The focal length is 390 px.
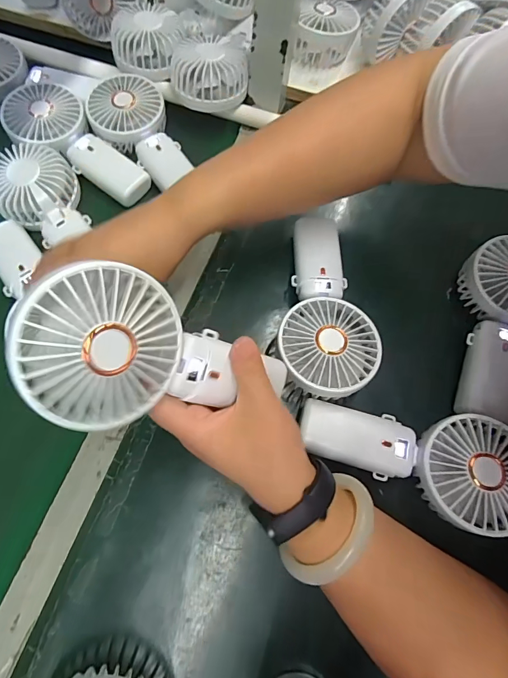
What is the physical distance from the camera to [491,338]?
14.47 inches

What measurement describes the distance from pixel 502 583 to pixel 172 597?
0.265 meters

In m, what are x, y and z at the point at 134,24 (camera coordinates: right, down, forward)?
(-0.138, -0.355, 0.420)

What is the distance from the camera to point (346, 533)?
26.0 centimetres

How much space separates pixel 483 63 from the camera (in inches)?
9.99

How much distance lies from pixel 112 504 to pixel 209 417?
0.446 feet

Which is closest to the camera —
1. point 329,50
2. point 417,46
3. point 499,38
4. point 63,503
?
point 499,38

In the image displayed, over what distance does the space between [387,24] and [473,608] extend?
0.539 metres

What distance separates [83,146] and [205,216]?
23.0cm

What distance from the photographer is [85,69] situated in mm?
454

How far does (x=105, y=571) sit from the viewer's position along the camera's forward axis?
28.8cm

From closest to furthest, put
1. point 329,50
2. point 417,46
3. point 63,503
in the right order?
point 63,503, point 417,46, point 329,50

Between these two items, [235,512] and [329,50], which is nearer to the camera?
[235,512]

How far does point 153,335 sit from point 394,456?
222mm

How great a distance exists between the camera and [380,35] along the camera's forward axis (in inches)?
17.14

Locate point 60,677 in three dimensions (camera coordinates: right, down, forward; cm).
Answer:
(-13.6, 23.3, 26.4)

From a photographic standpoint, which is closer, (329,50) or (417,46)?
(417,46)

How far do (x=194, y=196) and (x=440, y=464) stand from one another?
0.279 m

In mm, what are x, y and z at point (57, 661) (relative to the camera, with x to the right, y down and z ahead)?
(-141, 226, 269)

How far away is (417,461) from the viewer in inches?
12.90

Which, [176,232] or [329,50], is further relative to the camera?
[329,50]

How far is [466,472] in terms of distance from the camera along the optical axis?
0.311 meters

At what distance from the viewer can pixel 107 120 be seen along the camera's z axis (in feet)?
1.374
